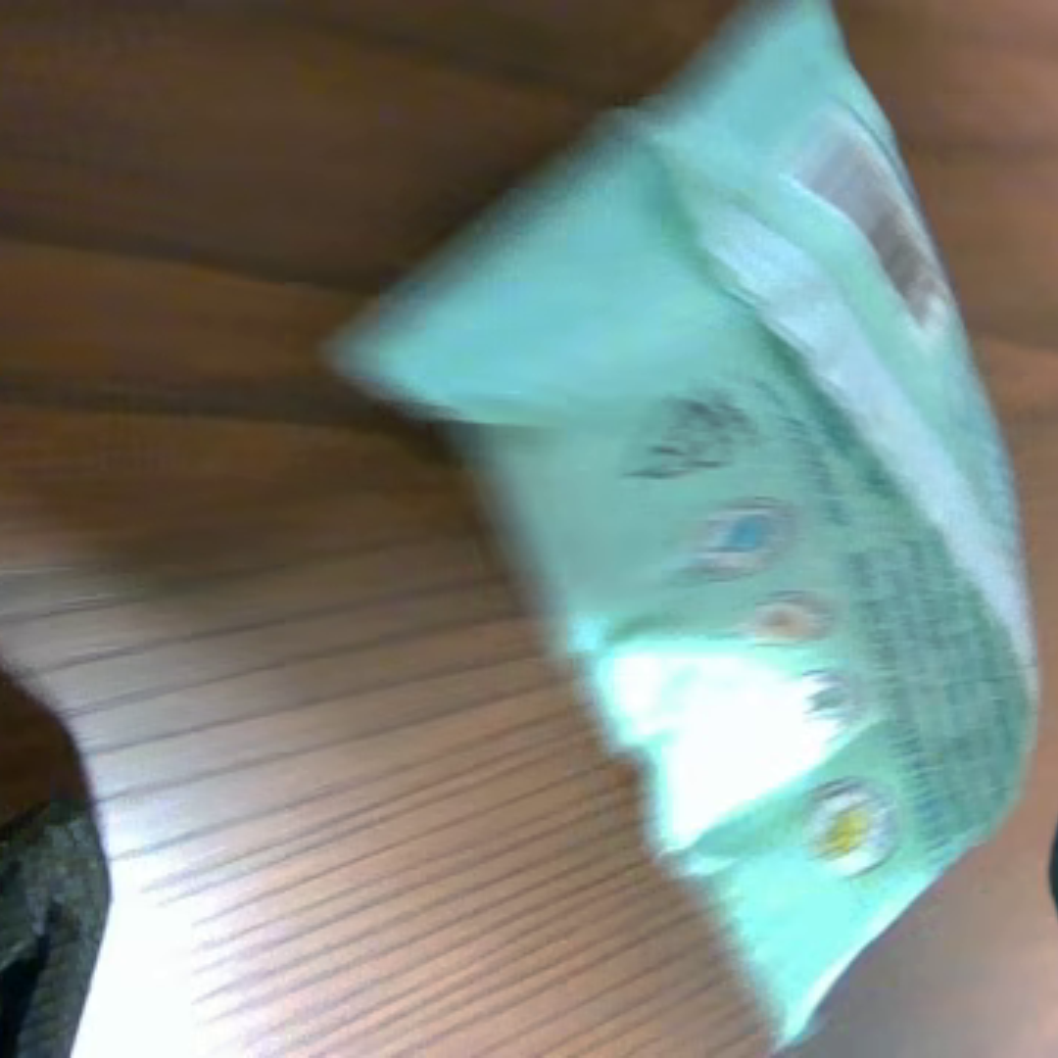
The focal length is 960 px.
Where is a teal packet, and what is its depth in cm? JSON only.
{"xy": [680, 336], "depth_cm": 10.5}
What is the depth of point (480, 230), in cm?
11.1
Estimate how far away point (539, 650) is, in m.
0.13
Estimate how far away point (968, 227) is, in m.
0.16
